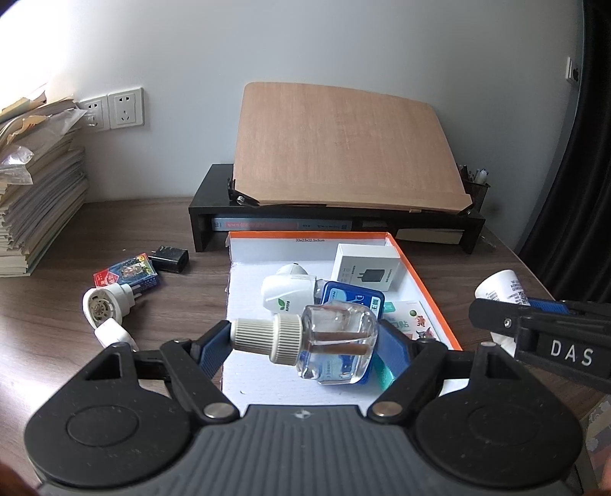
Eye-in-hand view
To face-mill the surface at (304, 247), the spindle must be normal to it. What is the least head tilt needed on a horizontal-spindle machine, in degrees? 9
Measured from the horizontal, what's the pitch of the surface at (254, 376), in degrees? 1
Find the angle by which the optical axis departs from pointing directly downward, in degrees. 56
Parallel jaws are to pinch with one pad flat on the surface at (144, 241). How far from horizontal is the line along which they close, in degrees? 90
